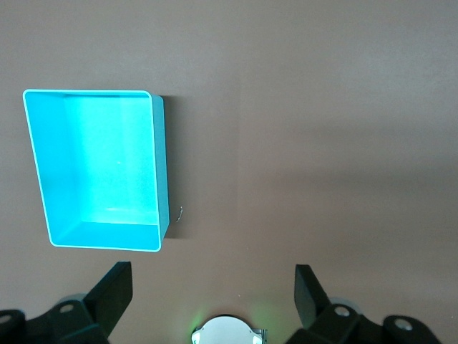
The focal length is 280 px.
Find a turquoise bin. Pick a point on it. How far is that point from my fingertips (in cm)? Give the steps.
Where the fingertips would meet: pixel (213, 280), depth ≈ 16.4 cm
Turquoise bin: pixel (99, 140), depth ≈ 62.1 cm
Ahead = object depth - fingertip depth = 62.1 - 16.4 = 45.7 cm
Right of the fingertips ≈ -28.7 cm
Down from the fingertips ≈ -14.1 cm
Straight-line distance = √(ahead² + right² + down²) = √(45.7² + (-28.7)² + (-14.1)²) = 55.8 cm
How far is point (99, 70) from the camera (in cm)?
57.9
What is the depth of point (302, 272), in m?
0.14
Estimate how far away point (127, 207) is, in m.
0.66
